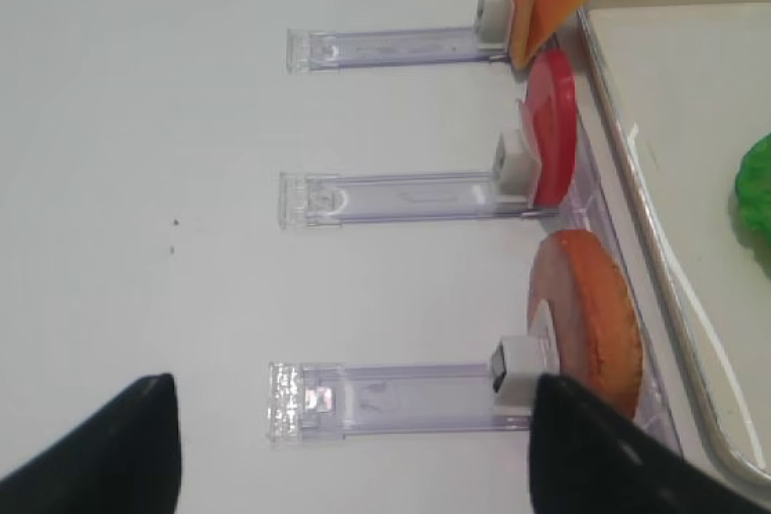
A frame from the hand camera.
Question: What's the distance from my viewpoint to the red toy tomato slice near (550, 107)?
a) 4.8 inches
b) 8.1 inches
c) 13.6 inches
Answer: c)

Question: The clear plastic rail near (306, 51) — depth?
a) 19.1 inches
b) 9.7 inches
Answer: a)

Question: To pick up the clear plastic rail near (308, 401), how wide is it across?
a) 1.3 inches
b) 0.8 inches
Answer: a)

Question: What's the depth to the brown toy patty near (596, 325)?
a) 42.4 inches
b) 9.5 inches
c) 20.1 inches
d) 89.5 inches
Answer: b)

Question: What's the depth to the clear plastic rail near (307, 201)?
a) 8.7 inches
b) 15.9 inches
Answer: b)

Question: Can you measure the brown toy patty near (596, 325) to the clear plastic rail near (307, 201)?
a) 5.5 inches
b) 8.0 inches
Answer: b)

